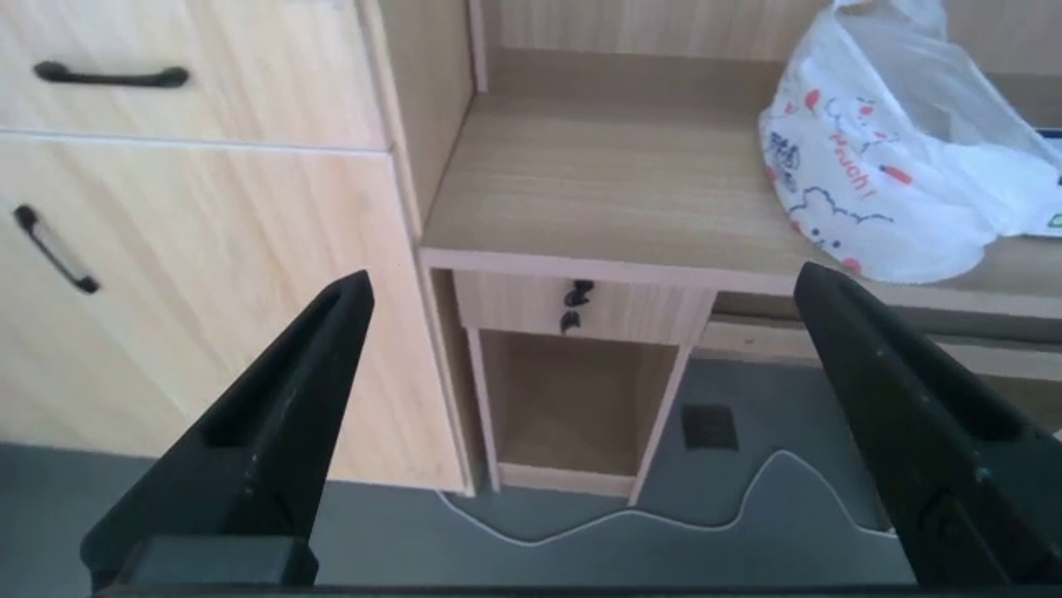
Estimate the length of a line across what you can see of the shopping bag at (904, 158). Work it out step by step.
Actual size: about 27.3 cm
Edges: (805, 36), (983, 256)
Apparent size = sqrt((983 - 805)^2 + (256 - 36)^2) = 283 px
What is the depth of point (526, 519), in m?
0.954
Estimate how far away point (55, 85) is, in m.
0.418
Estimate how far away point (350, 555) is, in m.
0.914
